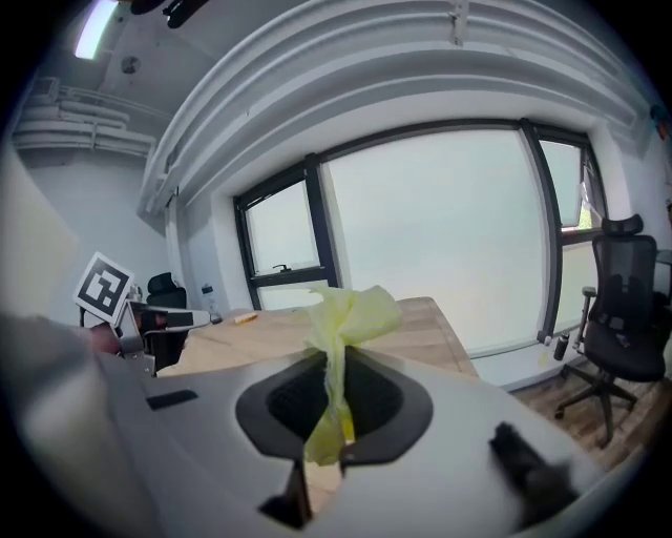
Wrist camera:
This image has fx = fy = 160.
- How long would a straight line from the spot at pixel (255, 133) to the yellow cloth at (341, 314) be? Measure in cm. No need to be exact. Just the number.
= 138
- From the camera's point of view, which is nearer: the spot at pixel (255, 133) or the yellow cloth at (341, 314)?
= yellow cloth at (341, 314)
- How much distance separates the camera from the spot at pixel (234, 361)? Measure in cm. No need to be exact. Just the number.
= 43
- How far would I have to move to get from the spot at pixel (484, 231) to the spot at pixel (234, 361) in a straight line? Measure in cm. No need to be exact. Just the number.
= 145
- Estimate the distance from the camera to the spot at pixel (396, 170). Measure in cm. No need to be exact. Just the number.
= 94
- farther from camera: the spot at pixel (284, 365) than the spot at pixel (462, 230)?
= No
